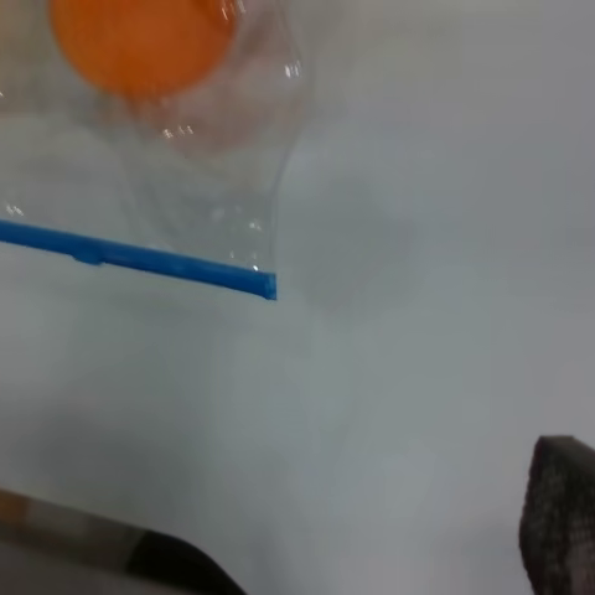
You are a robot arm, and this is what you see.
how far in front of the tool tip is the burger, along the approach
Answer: No burger visible
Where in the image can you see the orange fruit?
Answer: (144,42)
